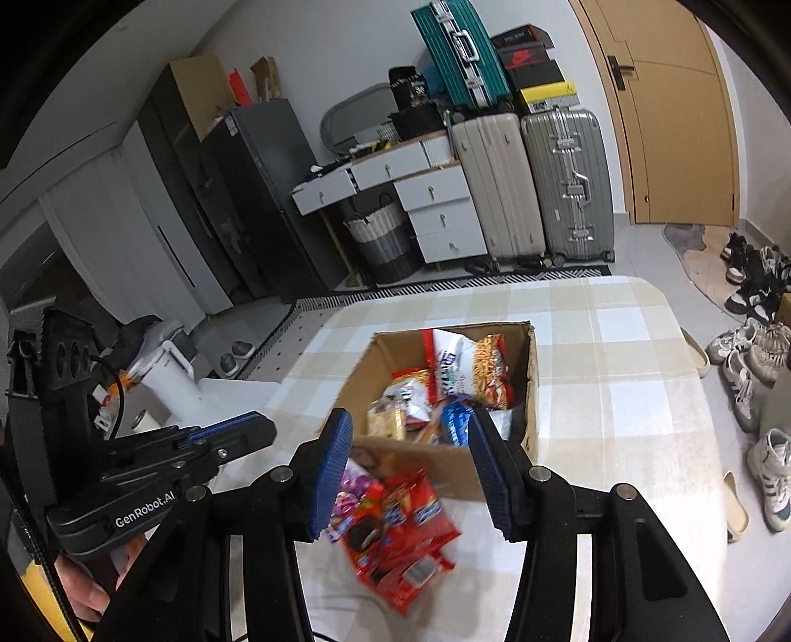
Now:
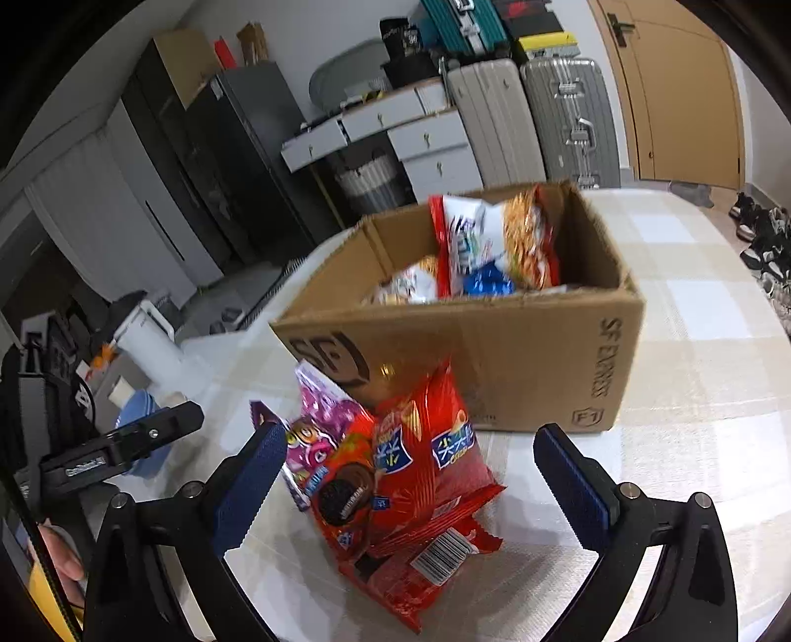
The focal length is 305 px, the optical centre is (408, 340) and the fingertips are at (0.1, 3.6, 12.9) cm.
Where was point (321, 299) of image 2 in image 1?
[346, 401]
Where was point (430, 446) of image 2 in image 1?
[413, 514]
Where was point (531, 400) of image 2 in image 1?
[476, 488]
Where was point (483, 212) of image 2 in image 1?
[460, 350]
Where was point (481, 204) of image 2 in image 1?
[460, 339]
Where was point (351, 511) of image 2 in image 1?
[368, 544]
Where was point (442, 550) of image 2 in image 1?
[421, 567]
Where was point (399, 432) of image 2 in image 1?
[397, 505]
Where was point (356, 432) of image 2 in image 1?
[371, 496]
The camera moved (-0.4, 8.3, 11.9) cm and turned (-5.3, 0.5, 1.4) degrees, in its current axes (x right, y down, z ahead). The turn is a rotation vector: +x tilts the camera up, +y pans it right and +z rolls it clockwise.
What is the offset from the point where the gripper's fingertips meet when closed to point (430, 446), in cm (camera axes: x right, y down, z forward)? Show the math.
Same point in image 1: (413, 514)
Lens distortion: too large to triangulate
Depth ≈ 14.1 cm
Right of the camera ≈ 1.1 cm
Down from the camera ≈ 5.1 cm
From the fingertips = (right, down, depth) - fingertips = (1.1, 5.1, 14.1) - (0.1, 3.6, 12.9) = (1.0, 1.5, 1.2) cm
Between the fingers? maybe
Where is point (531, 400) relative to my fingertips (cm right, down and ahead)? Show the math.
Same point in image 1: (476, 488)
Lens distortion: significant, but it mostly cancels in the depth
Without the rotation = (476, 488) rotated by (5.3, -0.5, -1.4) degrees = (474, 453)
Parallax in x = 474 - 531 = -57 px
Pixels from centre = 474 - 408 = 66 px
Depth = (focal length · move right - pixels from centre · move ahead) / parallax = (305 · (-0.4) - 66 · 11.9) / (-57) = (-122 - 785.4) / (-57) = -907.4 / (-57) = 15.9 cm
Right of the camera ≈ 6.9 cm
Down from the camera ≈ 3.4 cm
From the fingertips = (right, down, depth) - fingertips = (6.9, 3.4, 15.9) - (0.1, 3.6, 12.9) = (6.8, -0.2, 3.0) cm
Between the fingers? no
